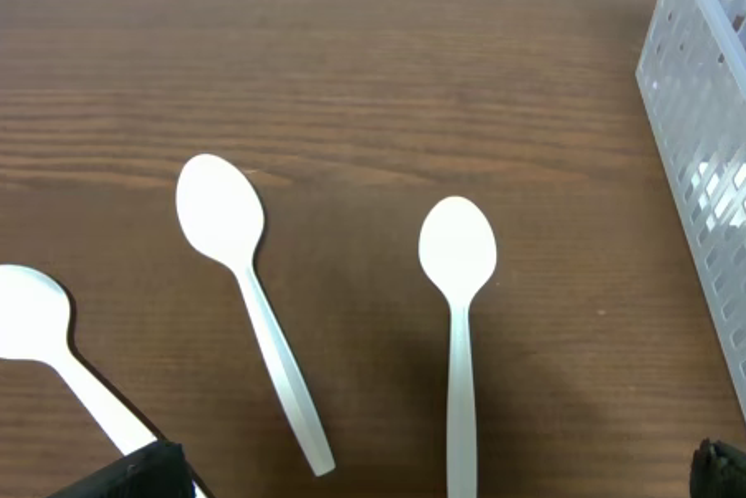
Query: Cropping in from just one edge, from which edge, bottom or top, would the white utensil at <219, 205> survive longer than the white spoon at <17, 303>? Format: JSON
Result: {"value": "bottom"}
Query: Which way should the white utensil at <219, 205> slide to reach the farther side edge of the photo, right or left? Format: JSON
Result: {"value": "right"}
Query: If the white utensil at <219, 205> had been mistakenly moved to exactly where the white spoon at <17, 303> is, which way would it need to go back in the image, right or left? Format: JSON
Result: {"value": "right"}
